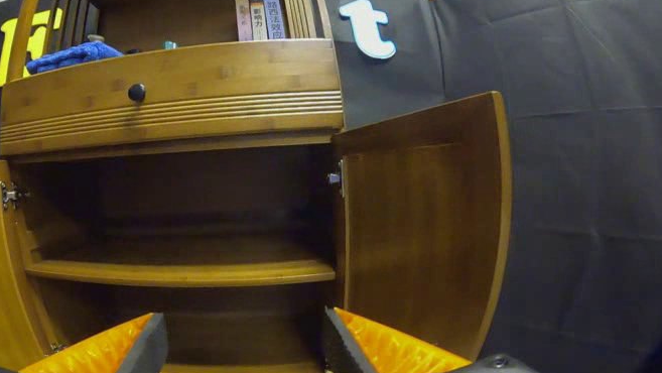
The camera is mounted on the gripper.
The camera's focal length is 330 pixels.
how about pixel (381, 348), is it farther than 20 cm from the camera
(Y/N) N
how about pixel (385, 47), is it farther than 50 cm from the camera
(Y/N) Y
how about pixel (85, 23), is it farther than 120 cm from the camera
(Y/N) N
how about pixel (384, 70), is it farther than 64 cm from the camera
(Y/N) Y
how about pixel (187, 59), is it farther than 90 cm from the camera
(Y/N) N
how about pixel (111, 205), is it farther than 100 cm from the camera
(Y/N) N
